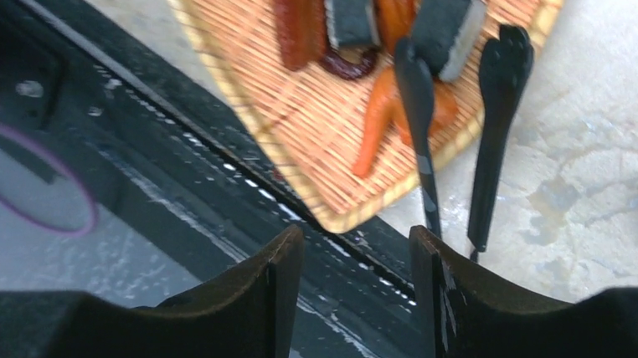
[request] Seen from the wrist camera, is moving the wicker tray at (298, 109) toward the food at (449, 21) a move to the right or to the left?
[reply] Right.
[request] Advancing 6.8cm: do the gripper fingertips pass the wicker tray at (298, 109)?
[reply] Nope.
[request] Using the wicker tray at (298, 109) as the origin, is the food up or down along the image's vertical axis?
[reply] Up.
